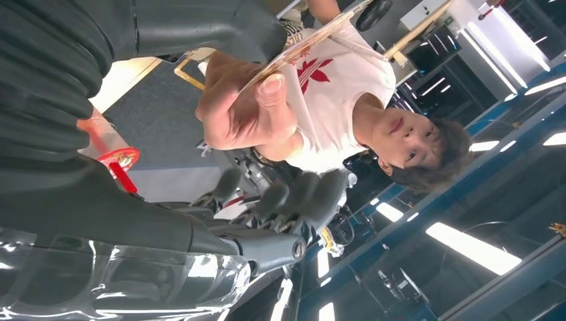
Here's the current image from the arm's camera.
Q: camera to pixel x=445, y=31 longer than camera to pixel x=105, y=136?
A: Yes
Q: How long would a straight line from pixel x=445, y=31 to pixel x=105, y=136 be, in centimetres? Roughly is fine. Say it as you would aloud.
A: Three hundred nineteen centimetres
